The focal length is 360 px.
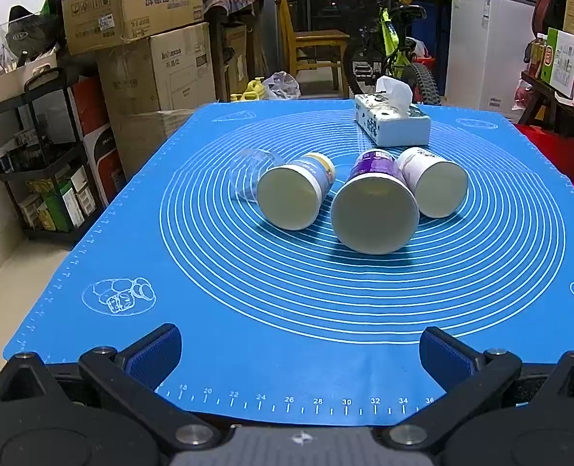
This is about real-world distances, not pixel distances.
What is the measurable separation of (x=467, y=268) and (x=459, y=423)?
29.5cm

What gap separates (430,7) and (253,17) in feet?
3.647

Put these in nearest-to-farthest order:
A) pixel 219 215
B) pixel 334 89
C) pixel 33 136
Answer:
pixel 219 215 < pixel 33 136 < pixel 334 89

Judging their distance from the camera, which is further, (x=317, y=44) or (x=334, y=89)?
(x=334, y=89)

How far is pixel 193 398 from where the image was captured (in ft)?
0.763

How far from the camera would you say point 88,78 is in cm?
103.3

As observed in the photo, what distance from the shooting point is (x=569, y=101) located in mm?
807

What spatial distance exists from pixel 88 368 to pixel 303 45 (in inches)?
88.40

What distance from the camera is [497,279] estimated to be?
0.996ft

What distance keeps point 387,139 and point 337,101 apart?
0.255 metres

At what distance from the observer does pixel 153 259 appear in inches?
14.13

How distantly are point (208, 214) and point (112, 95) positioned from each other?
94.2 cm

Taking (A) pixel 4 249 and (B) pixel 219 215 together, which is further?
(A) pixel 4 249

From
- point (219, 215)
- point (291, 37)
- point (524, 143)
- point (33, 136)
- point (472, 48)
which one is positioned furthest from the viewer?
point (291, 37)

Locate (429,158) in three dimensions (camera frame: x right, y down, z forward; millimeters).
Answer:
(153, -81, 369)

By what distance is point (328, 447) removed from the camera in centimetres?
5.5

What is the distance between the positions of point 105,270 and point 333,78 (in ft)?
8.661

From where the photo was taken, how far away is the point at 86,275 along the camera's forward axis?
0.343 meters

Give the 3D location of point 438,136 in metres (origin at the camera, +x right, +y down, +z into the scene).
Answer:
(0.263, -0.171, 0.581)

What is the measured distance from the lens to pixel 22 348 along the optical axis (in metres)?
0.263

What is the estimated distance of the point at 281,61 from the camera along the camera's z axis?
2117 millimetres

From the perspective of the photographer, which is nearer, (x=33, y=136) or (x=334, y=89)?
(x=33, y=136)

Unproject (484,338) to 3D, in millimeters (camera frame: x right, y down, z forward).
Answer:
(158, 85, 254)
